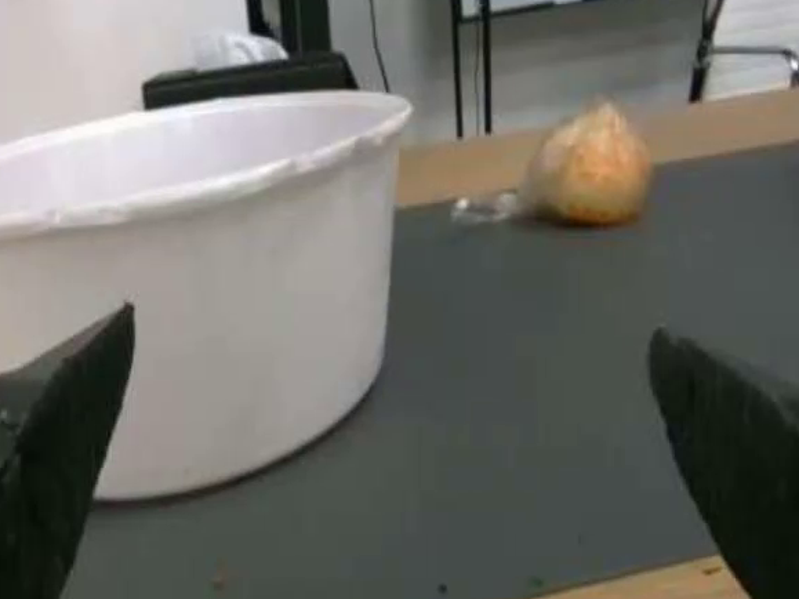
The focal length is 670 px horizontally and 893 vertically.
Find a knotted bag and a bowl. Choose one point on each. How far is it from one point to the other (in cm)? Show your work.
Knotted bag: pixel (585, 169), depth ~ 44.8 cm
Bowl: pixel (160, 265), depth ~ 21.4 cm
Difference across the image ~ 23.4 cm
Depth difference = 44.8 - 21.4 = 23.4 cm
Distance = sqrt(difference across the image**2 + depth difference**2) = sqrt(23.4**2 + 23.4**2) = 33.1 cm
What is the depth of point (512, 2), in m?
2.81
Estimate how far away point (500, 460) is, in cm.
25.2
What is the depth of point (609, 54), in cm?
307.6
